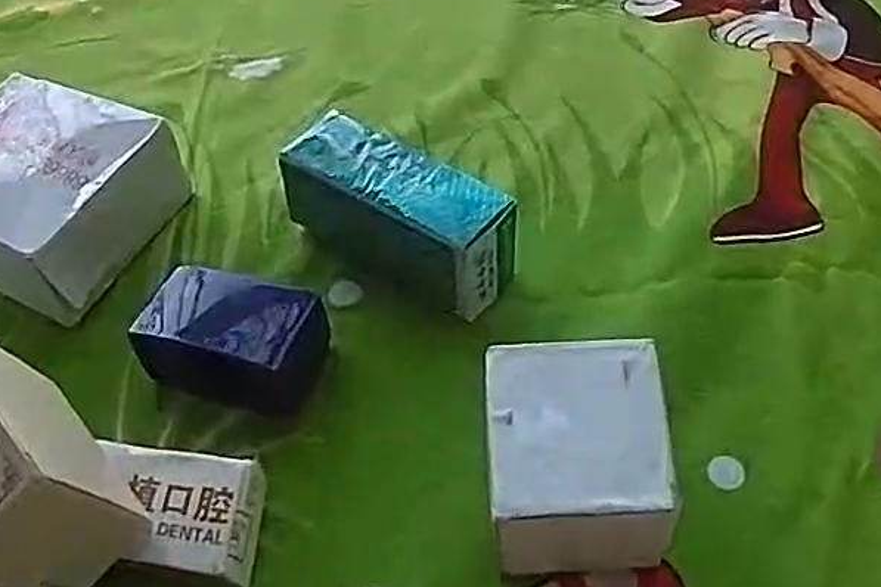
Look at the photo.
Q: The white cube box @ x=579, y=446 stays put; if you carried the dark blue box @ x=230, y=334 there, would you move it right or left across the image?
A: right
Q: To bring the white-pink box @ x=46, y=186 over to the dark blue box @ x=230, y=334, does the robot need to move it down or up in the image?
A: down
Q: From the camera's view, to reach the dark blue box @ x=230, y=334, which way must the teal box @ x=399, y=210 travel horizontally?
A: left
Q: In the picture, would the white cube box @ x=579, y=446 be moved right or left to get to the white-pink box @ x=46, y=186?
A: left
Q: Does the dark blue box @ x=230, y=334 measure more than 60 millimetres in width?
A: no
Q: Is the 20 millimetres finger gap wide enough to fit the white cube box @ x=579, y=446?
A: no
